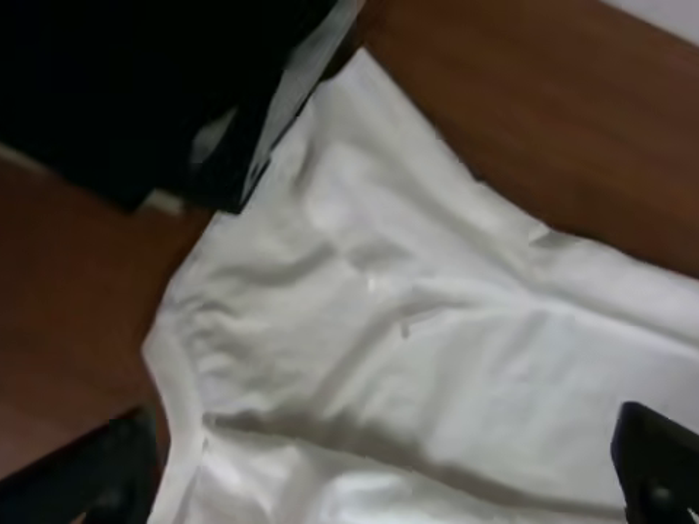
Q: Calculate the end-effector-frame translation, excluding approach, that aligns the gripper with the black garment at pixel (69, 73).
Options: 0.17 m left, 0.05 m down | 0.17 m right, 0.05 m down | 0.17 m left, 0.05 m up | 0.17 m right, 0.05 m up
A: 0.17 m left, 0.05 m up
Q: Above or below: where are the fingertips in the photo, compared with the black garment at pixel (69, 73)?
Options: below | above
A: below
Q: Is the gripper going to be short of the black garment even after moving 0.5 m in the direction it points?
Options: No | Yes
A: No
